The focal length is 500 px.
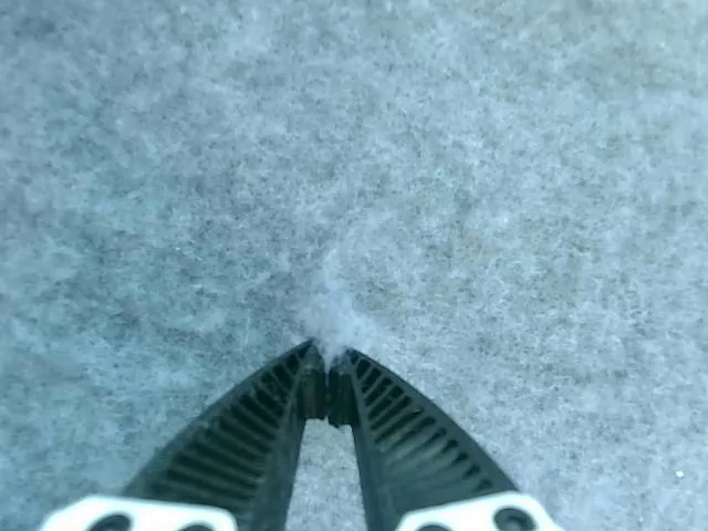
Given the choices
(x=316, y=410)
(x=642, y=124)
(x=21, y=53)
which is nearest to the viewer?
(x=316, y=410)

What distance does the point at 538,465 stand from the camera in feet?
0.456

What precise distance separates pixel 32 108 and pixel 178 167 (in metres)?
0.042

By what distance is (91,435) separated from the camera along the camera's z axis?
12.6cm

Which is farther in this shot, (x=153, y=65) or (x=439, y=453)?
(x=153, y=65)

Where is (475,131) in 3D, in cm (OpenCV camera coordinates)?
(3.3, -4.0, 14.9)

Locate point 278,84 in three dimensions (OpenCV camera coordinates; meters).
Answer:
(-0.025, -0.052, 0.143)

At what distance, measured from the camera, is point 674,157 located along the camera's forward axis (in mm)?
158

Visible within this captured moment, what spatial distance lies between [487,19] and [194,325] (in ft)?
0.412

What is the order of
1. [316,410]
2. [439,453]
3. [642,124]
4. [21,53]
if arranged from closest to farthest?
[439,453] < [316,410] < [21,53] < [642,124]

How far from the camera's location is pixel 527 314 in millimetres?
145

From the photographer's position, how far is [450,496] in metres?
0.079

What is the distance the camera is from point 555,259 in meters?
0.148

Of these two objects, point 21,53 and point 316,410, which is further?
point 21,53

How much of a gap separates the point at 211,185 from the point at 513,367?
99mm

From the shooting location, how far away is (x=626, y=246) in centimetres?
15.2

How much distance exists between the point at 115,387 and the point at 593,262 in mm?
137

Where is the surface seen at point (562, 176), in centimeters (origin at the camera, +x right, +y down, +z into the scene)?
(6.0, -2.7, 15.2)

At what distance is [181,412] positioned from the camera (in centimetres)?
12.9

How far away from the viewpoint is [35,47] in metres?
0.136

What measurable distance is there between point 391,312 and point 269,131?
0.061m

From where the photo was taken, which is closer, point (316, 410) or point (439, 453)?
point (439, 453)

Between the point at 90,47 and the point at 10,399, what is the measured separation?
0.314ft
